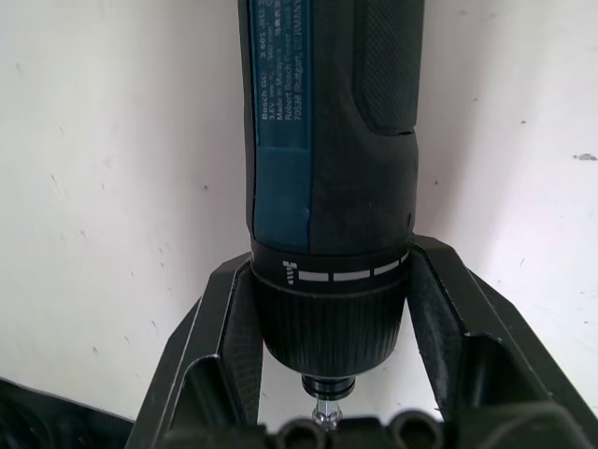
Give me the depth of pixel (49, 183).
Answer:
Relative to the camera, pixel (49, 183) sits at a depth of 133 millimetres.
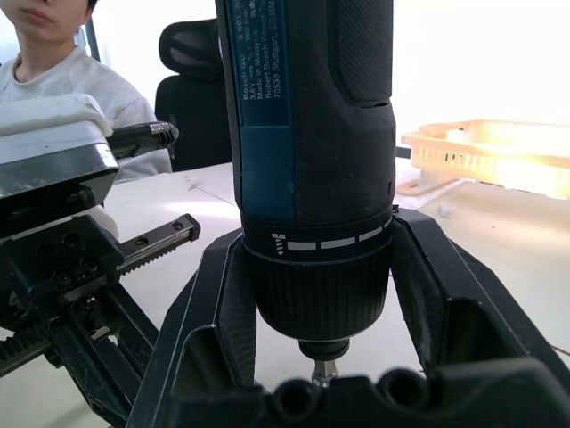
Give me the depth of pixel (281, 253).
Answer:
Relative to the camera, pixel (281, 253) sits at a depth of 76 millimetres.
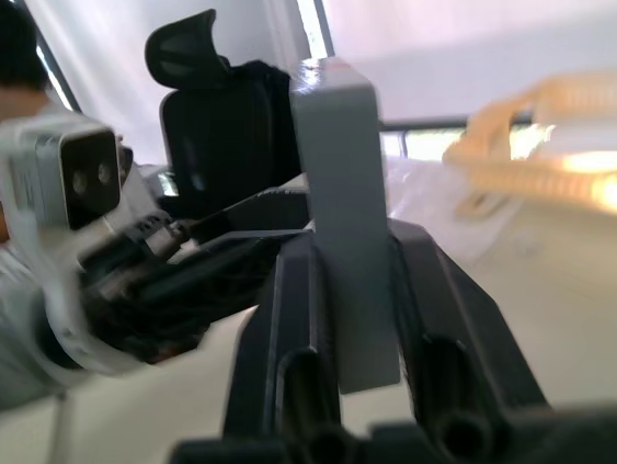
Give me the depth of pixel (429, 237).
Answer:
Relative to the camera, pixel (429, 237) sits at a depth of 85 millimetres.
